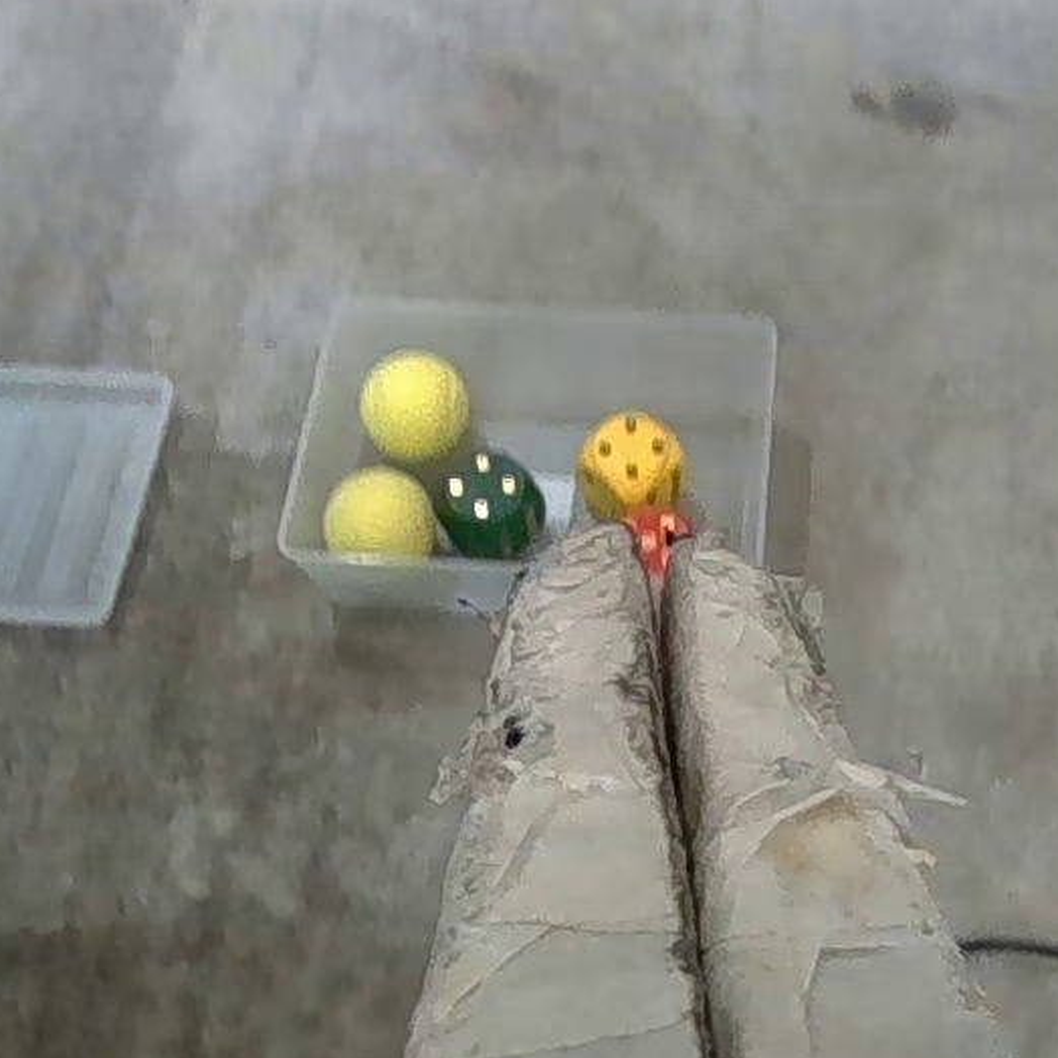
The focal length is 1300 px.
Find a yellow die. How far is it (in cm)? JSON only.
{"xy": [628, 457], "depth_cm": 73.6}
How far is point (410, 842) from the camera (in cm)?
71.1
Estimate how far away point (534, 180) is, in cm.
90.1
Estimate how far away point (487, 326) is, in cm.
77.0
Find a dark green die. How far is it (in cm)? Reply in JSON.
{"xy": [485, 497], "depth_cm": 73.2}
